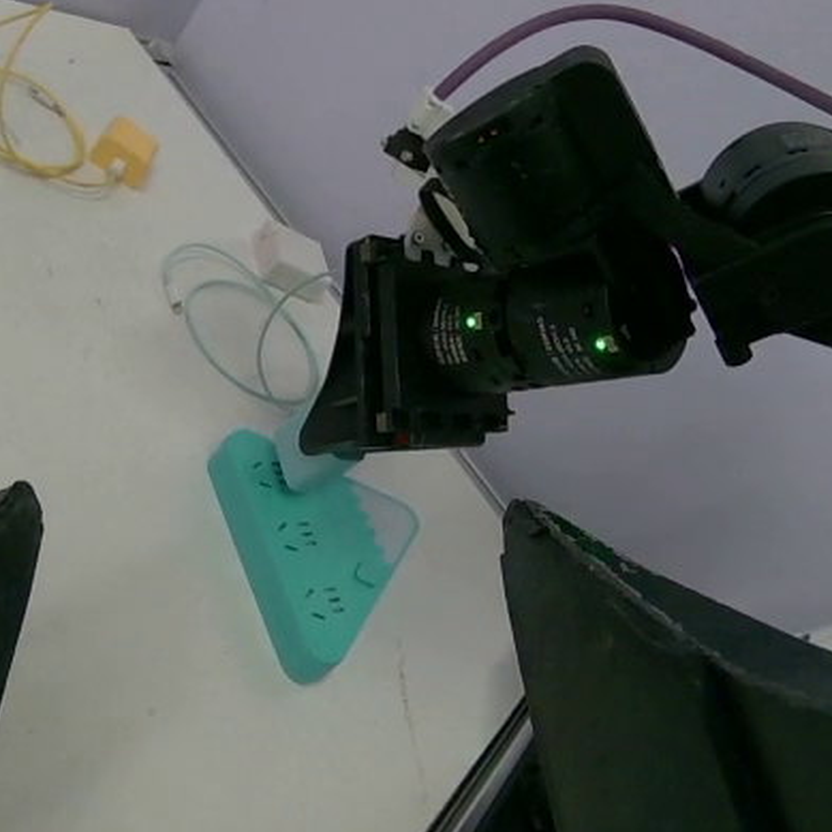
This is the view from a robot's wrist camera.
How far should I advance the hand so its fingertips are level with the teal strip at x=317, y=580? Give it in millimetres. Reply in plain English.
Projected onto the approach axis, the distance from the fingertips to the teal strip at x=317, y=580 comes to 146 millimetres.

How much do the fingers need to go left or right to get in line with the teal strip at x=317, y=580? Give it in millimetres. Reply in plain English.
I need to move sideways to line up with the teal strip at x=317, y=580, and the move is 12 millimetres right.

